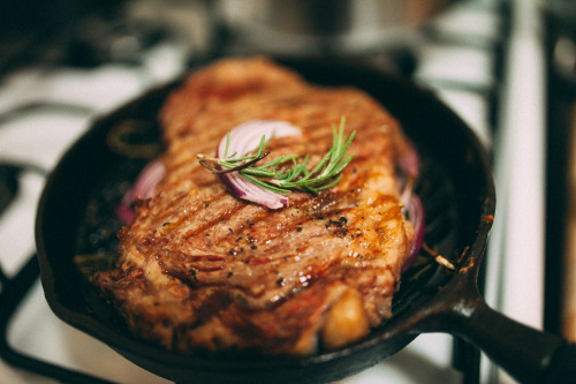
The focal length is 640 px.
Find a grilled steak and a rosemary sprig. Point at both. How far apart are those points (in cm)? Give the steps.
Grilled steak: pixel (260, 247), depth ≈ 35.1 cm
Rosemary sprig: pixel (287, 166), depth ≈ 39.0 cm
Gap in the image plane ≈ 4.8 cm
Depth gap = 39.0 - 35.1 = 3.9 cm
Distance = √(gap in the image plane² + depth gap²) = √(4.8² + 3.9²) = 6.2 cm
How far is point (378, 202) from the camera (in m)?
0.373
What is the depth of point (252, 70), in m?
0.498
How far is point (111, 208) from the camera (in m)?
0.447
